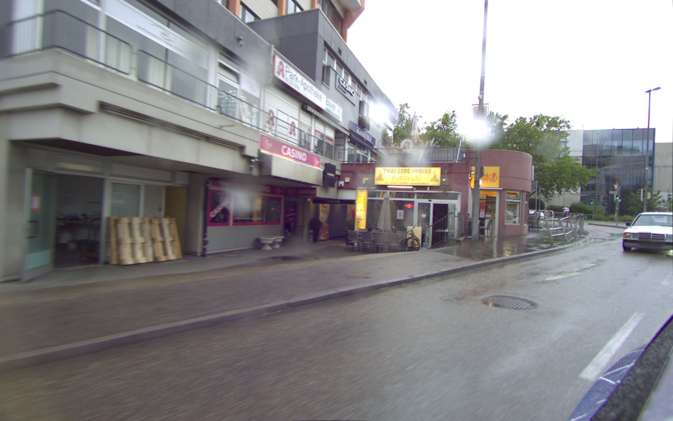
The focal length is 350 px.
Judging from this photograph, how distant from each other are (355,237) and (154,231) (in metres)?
7.83

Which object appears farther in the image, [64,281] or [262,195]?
[262,195]

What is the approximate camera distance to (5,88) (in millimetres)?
6250

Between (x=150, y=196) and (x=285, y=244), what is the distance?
718 cm

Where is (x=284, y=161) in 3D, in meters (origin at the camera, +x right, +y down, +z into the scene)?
(-1.67, -1.52, 12.28)

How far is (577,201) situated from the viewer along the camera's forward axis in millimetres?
59952

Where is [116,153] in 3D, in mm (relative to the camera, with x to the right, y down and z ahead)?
(-4703, -1105, 7583)

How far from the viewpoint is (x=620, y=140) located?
58231 millimetres

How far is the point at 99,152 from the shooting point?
758 centimetres

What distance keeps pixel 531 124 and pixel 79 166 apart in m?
52.9

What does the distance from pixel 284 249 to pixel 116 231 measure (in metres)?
6.37

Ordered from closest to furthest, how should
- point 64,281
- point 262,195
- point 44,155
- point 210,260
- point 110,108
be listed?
point 110,108 → point 64,281 → point 44,155 → point 210,260 → point 262,195

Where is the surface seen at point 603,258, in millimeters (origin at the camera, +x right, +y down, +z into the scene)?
(8075, 1478, 10350)

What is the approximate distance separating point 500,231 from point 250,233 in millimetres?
10940

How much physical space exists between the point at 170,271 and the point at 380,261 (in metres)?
5.26

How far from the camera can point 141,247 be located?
9.47m

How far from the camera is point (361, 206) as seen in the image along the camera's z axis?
55.5 ft

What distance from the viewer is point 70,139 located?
6.10 m

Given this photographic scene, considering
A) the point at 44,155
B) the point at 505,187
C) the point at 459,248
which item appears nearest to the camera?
the point at 44,155

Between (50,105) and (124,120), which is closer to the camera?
(50,105)

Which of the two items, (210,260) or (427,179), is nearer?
(210,260)

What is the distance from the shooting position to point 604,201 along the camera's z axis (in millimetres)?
58728

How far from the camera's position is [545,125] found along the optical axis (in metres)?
50.3
